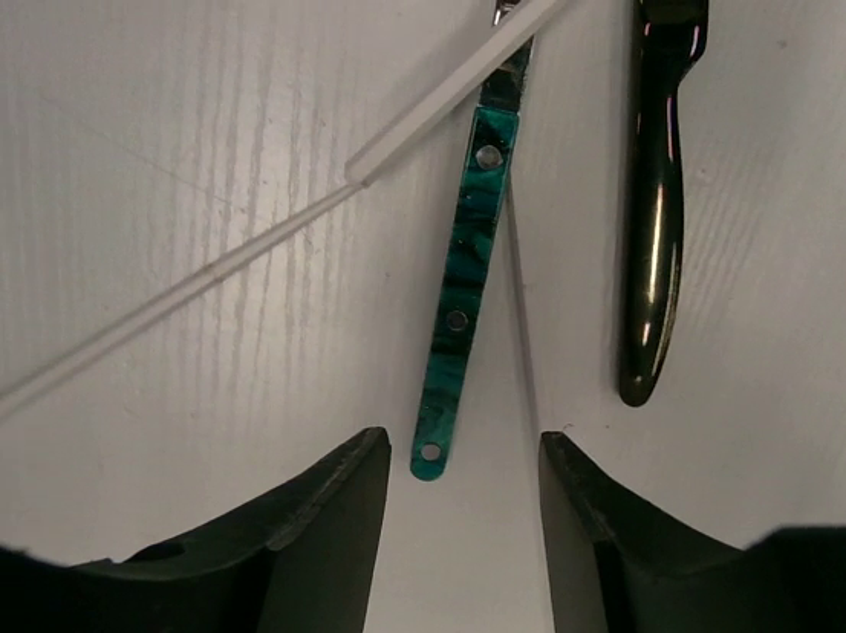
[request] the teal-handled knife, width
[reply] 12 millimetres
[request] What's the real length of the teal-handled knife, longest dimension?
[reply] 126 millimetres
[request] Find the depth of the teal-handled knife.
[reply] 154 millimetres
